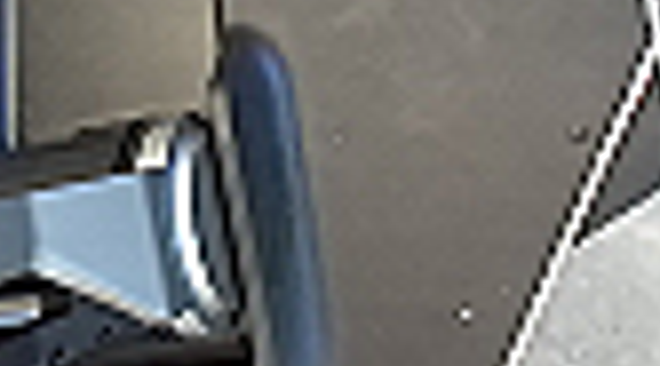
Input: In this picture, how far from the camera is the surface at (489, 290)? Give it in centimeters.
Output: Its depth is about 39.3 centimeters.
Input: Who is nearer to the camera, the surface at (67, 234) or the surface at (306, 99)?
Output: the surface at (67, 234)
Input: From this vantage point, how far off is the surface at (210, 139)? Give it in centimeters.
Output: Looks like 38.8 centimeters.
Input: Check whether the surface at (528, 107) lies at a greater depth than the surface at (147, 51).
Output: Nope.
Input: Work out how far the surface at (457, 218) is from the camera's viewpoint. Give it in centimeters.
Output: 39.7 centimeters, roughly.
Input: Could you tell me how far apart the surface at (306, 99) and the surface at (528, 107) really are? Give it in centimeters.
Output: The distance is about 11.8 centimeters.
